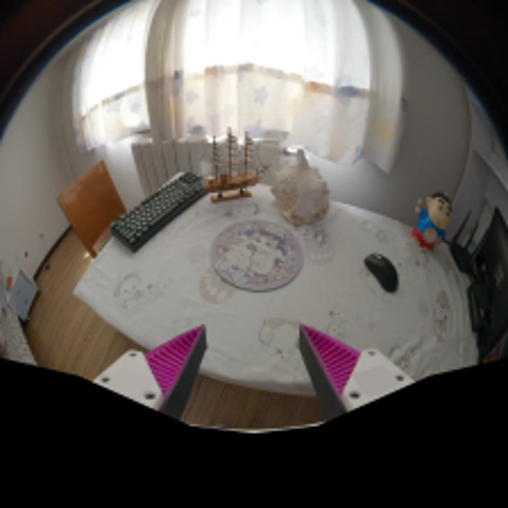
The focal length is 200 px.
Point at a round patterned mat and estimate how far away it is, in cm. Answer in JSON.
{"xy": [257, 259], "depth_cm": 46.8}
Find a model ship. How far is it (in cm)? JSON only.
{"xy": [230, 168], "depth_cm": 54.1}
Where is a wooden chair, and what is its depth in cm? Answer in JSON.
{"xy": [91, 202], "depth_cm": 72.5}
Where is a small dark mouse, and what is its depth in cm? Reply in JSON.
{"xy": [382, 271], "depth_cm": 43.3}
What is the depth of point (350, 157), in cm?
60.7
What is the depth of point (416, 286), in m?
0.42
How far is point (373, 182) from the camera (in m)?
0.76
